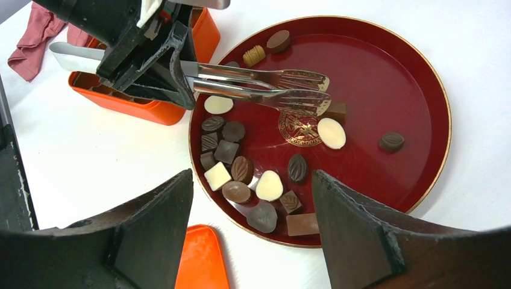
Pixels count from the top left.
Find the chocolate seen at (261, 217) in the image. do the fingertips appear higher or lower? Higher.
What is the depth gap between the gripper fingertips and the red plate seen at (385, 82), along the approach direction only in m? 0.183 m.
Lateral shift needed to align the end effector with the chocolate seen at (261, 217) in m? 0.010 m right.
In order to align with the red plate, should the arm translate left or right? Right.
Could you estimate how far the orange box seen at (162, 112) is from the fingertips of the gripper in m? 0.250 m.
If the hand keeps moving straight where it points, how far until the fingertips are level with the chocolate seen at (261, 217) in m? 0.037 m.
